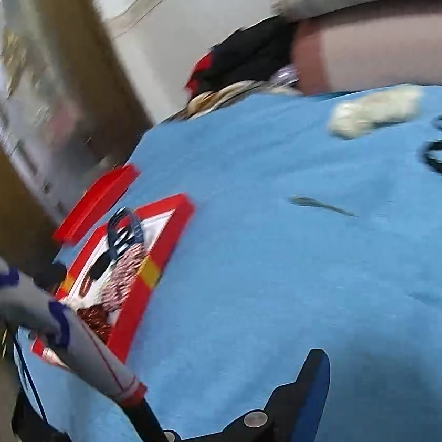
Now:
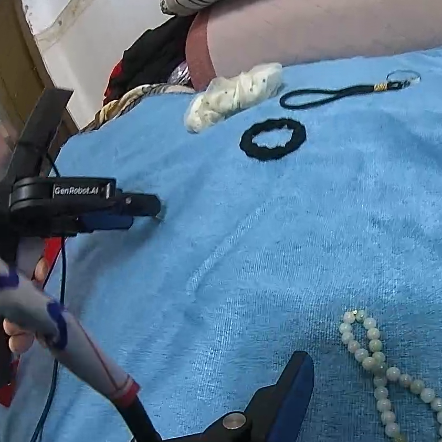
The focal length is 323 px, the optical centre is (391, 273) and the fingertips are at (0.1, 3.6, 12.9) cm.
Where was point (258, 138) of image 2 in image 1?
[435, 155]
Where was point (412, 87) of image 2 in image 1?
out of view
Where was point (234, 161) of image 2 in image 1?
[417, 174]
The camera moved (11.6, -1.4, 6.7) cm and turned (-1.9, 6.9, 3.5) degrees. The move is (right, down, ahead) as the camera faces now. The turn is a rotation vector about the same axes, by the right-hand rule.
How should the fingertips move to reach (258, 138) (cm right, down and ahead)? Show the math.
In image 1: (435, 155)
Lens distortion: too large to triangulate
Estimated depth ≈ 25.3 cm
Right of the camera ≈ -11.9 cm
Down from the camera ≈ -12.1 cm
Offset = (right, down, depth) - fingertips = (-11.9, -12.1, 25.3) - (0.1, 3.6, 12.9) = (-12.0, -15.7, 12.4) cm
Would the fingertips close on that exact spot? no
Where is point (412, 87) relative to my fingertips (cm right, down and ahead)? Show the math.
In image 1: out of view, so can't triangulate
Estimated depth ≈ 27.7 cm
Right of the camera ≈ 2.0 cm
Down from the camera ≈ -18.1 cm
Offset = (right, down, depth) - fingertips = (2.0, -18.1, 27.7) - (0.1, 3.6, 12.9) = (1.9, -21.7, 14.8) cm
Would the fingertips close on that exact spot? no
